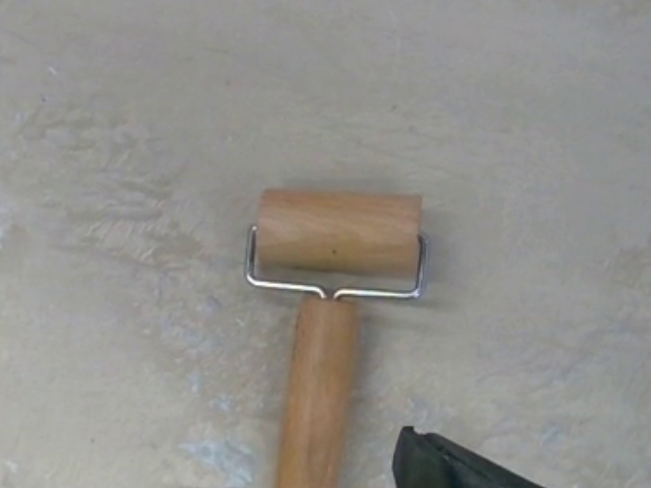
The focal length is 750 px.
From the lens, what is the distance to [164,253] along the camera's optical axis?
30.8 cm

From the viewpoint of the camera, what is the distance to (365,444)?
1.009 ft

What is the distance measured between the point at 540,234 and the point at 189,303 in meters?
0.150

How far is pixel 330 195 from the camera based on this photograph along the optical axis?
29.1 centimetres

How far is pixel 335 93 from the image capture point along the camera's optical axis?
329mm

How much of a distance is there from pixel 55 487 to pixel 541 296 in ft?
0.711

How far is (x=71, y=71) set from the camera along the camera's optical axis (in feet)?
1.031

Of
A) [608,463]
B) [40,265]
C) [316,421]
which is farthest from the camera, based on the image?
[608,463]

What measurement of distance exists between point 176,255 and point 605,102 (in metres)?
0.194

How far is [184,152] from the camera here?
12.44 inches

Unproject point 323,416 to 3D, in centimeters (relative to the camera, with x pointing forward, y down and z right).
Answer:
(27.9, 6.5, -0.1)

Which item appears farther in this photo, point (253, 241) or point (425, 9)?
point (425, 9)

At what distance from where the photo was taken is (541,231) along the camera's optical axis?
33.3 centimetres

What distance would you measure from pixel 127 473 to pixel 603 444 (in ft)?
0.642

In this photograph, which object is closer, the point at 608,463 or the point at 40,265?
the point at 40,265

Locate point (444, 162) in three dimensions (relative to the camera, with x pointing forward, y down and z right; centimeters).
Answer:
(33.1, -3.4, 4.8)

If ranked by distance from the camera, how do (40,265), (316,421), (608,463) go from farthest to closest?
(608,463)
(40,265)
(316,421)

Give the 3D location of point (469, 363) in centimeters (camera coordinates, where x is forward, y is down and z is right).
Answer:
(31.9, 5.0, 5.8)

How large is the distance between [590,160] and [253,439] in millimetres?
184

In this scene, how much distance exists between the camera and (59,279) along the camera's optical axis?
300 millimetres

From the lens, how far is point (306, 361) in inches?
11.15

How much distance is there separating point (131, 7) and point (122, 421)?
17.8 cm
